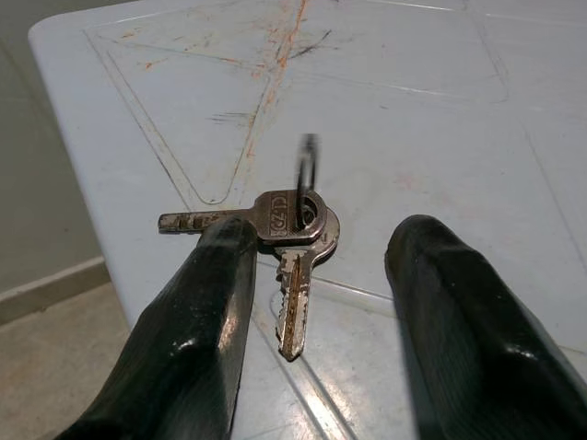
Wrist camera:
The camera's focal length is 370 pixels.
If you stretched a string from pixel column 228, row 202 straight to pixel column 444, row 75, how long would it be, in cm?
about 13 cm

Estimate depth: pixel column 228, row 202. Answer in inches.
about 5 in

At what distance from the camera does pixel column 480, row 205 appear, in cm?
about 12 cm

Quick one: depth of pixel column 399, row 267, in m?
about 0.10 m

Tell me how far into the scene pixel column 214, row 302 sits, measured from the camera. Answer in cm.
about 7 cm

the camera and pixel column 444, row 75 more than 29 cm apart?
no

